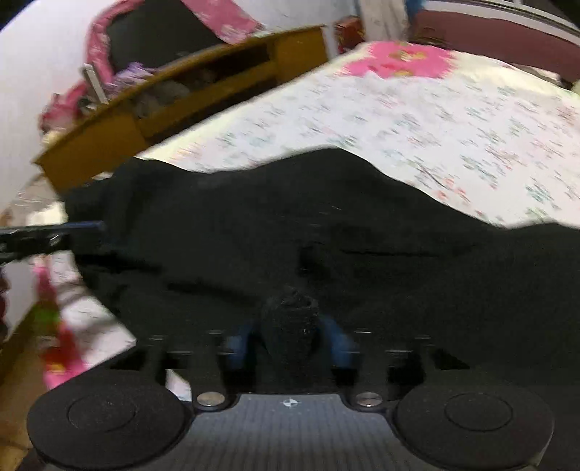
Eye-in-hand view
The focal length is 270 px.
From where this photo was taken, how far away is the spot at pixel 246,165? Give it in cm. -> 33.3 centimetres
Not the pixel distance, the real one: how far is the spot at pixel 246,165 from the spot at pixel 490,141? Give it in cm. -> 32.8 centimetres
camera to the spot at pixel 490,141 longer than camera to the spot at pixel 416,95? Return a boolean. -> false
